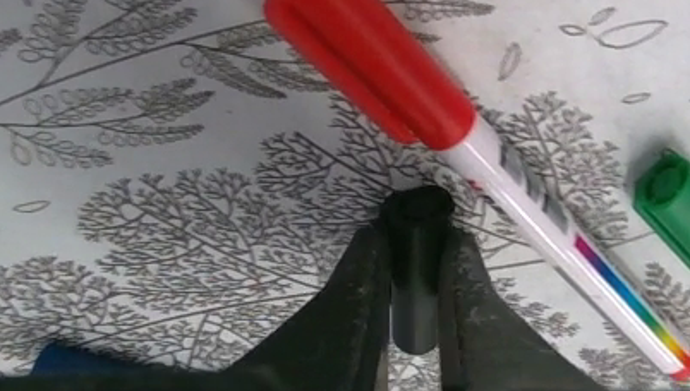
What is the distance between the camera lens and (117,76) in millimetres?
125

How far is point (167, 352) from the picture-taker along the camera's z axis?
177 mm

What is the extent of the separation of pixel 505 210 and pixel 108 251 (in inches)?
3.10

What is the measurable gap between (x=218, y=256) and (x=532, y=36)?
0.077 meters

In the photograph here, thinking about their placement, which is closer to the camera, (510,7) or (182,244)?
(510,7)

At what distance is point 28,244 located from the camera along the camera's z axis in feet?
0.499

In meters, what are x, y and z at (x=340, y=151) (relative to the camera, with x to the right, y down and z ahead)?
(0.000, -0.008, 0.136)

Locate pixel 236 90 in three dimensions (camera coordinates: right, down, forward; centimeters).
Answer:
(-1.8, -1.8, 12.7)

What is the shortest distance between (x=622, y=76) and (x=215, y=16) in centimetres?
7.0

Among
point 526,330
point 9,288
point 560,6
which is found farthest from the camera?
point 9,288

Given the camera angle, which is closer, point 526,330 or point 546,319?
point 526,330

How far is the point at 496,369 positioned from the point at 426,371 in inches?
4.27

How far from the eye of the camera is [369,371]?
0.083 metres

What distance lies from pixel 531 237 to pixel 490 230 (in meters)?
0.012

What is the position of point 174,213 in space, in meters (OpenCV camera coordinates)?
(-0.032, 0.003, 0.146)

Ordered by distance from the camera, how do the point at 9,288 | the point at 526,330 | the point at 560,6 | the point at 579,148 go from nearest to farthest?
the point at 526,330
the point at 560,6
the point at 579,148
the point at 9,288

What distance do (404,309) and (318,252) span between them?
0.85 inches

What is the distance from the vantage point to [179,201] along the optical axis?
14.4 cm

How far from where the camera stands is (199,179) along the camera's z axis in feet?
0.461

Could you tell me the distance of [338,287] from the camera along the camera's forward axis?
11.0 cm

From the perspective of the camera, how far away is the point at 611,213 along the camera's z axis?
148 millimetres

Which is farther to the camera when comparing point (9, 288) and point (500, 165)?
point (9, 288)

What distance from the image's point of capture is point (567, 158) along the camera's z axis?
13.7 cm
